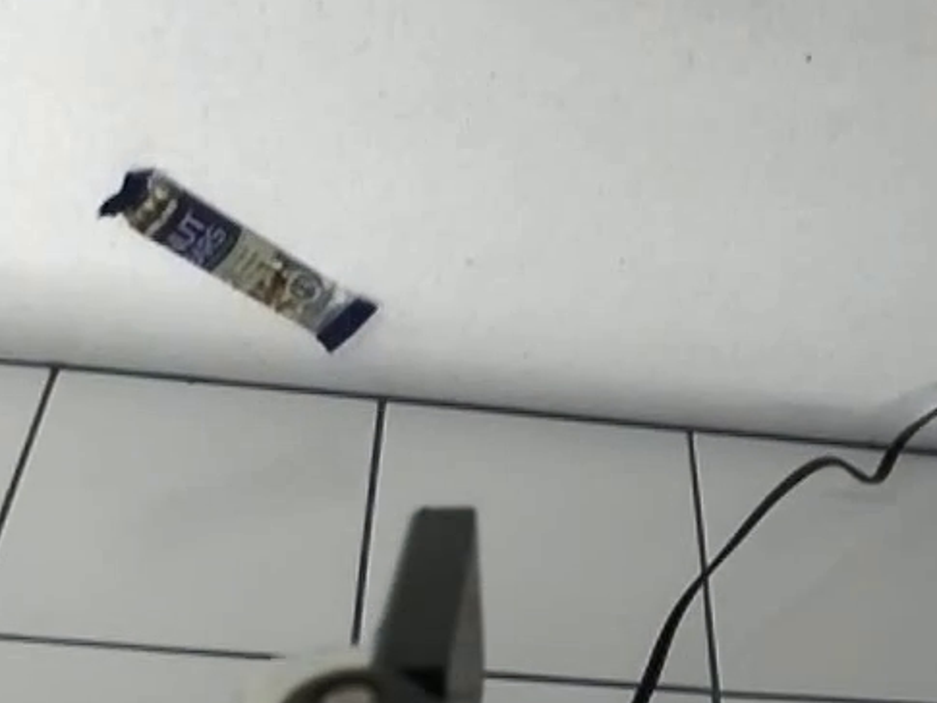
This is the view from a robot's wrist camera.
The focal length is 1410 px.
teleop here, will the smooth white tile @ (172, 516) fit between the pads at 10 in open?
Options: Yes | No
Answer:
Yes
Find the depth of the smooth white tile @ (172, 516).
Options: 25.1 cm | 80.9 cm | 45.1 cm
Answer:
80.9 cm
